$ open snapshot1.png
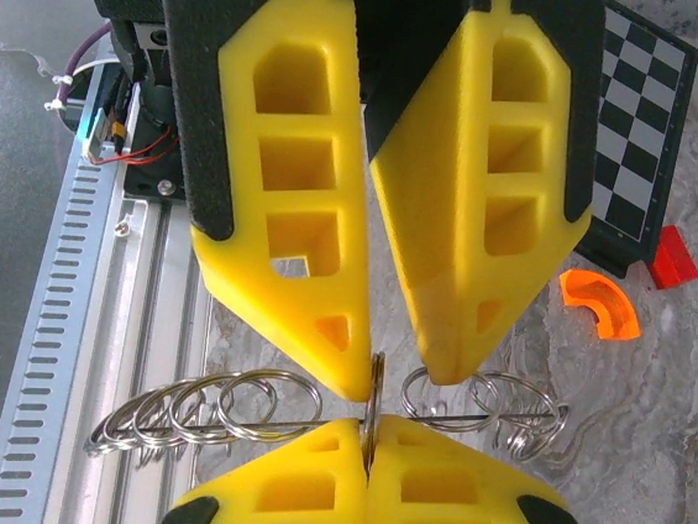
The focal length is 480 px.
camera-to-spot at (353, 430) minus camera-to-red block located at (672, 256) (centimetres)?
about -39.4cm
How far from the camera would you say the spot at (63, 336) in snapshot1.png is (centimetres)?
about 36.3cm
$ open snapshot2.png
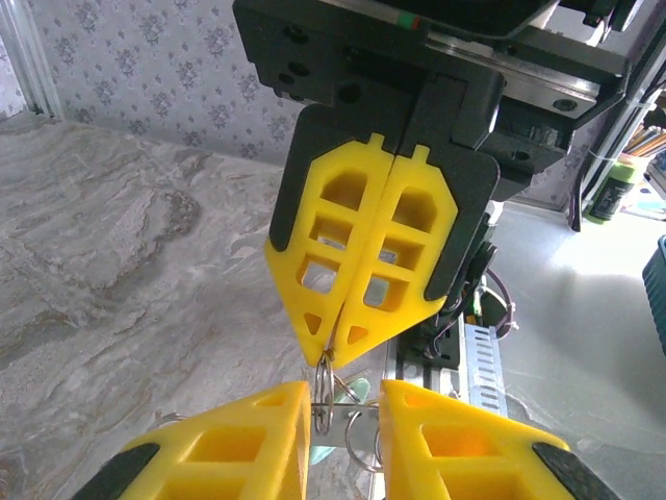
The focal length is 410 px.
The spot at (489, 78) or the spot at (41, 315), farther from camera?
the spot at (41, 315)
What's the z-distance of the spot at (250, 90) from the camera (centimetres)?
about 72.5cm
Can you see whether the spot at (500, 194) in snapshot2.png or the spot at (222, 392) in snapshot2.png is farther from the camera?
the spot at (222, 392) in snapshot2.png
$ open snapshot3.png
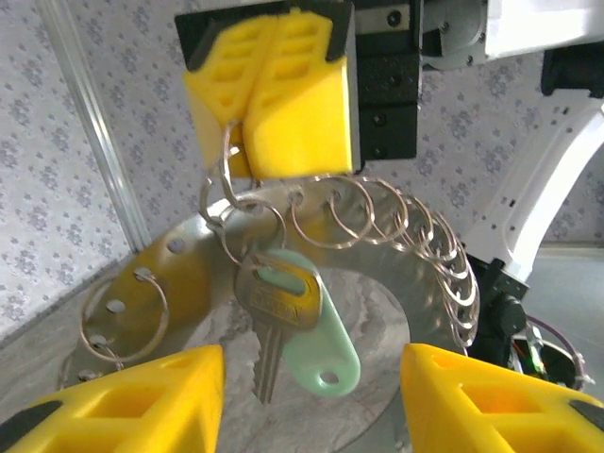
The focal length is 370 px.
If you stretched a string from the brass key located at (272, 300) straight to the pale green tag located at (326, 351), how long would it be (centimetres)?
about 2.1cm
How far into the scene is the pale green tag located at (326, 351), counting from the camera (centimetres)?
about 10.1cm
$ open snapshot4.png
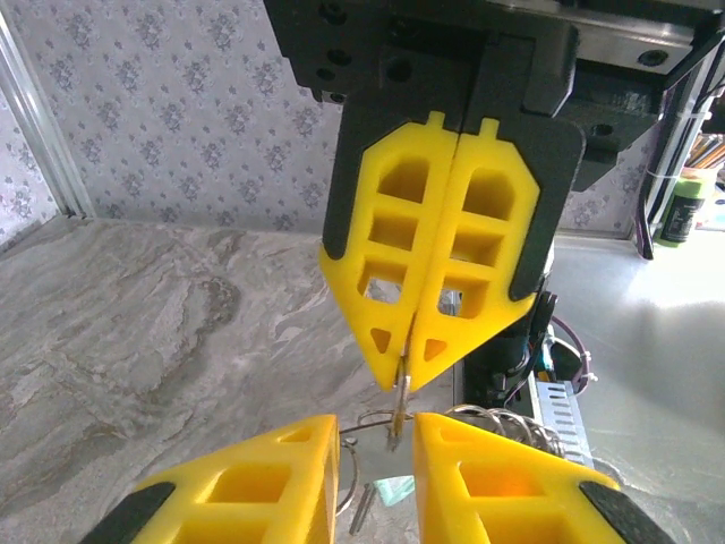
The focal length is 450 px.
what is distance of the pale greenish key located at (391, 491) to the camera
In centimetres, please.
about 39.6cm
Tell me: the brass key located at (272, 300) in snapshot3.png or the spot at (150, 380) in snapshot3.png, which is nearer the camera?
the spot at (150, 380) in snapshot3.png
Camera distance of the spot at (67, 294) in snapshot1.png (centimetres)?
about 37.6cm
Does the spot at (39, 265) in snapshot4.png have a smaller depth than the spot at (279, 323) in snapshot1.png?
no
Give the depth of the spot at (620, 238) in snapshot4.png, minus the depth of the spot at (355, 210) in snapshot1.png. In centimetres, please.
64.9cm
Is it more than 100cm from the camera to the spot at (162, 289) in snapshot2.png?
no
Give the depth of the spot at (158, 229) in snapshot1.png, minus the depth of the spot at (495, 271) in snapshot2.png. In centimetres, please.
-17.4cm
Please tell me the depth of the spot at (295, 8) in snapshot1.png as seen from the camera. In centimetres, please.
about 7.0cm
